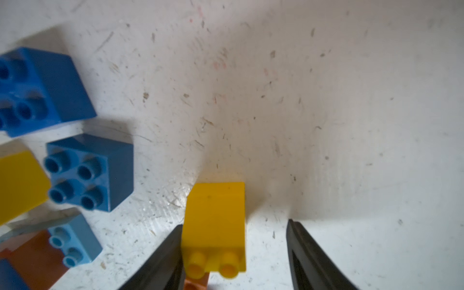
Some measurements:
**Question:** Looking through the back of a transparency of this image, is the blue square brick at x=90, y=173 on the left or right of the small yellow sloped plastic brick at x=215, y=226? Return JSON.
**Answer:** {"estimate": "right"}

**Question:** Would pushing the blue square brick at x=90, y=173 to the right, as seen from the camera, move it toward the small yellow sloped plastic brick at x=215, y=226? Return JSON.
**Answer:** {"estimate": "yes"}

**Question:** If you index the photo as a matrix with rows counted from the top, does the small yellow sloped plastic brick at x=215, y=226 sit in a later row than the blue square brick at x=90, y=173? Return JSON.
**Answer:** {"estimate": "yes"}

